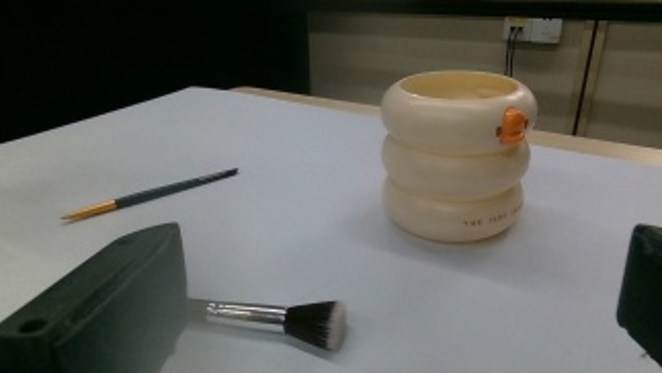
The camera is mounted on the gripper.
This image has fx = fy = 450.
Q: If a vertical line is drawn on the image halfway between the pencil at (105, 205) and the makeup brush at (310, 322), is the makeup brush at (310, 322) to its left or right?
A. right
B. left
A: A.
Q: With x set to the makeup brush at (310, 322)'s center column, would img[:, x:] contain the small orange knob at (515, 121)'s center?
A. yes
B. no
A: A.
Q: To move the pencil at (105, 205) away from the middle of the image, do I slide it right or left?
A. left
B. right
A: A.
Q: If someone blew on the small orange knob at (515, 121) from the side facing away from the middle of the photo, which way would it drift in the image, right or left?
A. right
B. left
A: B.
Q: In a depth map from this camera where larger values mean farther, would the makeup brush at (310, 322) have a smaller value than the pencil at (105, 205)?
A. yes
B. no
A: A.
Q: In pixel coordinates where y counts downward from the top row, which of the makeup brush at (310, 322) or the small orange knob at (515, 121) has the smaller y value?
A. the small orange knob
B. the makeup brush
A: A.
